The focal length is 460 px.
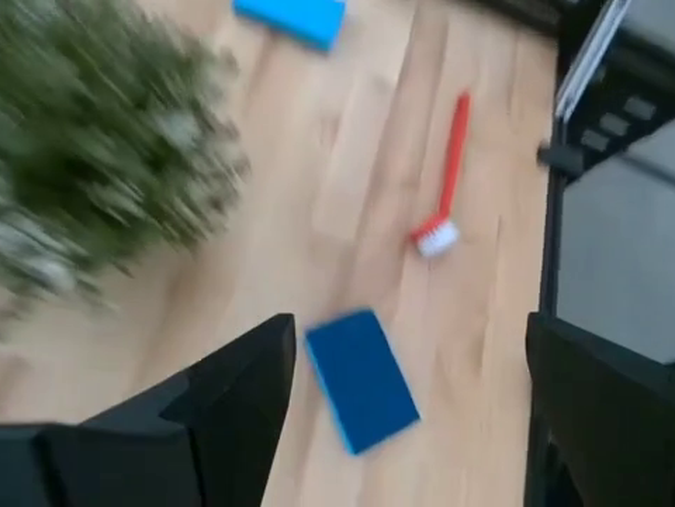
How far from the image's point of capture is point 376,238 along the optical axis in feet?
1.396

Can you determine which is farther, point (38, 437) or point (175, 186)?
point (175, 186)

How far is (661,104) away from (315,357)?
59.7cm

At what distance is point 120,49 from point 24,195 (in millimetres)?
72

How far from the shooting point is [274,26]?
46.7 centimetres

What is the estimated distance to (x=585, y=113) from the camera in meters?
0.644

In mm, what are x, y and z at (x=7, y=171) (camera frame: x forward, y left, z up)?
(184, 126, 31)

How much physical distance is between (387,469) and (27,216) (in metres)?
0.304

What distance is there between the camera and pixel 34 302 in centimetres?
34.5

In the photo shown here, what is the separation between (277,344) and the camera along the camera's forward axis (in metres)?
0.090

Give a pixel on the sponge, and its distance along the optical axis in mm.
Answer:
(359, 379), 369 mm

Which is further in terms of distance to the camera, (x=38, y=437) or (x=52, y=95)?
(x=52, y=95)

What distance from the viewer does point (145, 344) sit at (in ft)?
1.157

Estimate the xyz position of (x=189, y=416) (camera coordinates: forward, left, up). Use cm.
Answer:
(6.2, 2.0, -2.2)

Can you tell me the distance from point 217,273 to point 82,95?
0.675 ft

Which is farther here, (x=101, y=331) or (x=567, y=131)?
(x=567, y=131)

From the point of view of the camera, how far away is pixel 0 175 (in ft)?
0.597

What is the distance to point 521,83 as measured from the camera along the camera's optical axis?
536mm
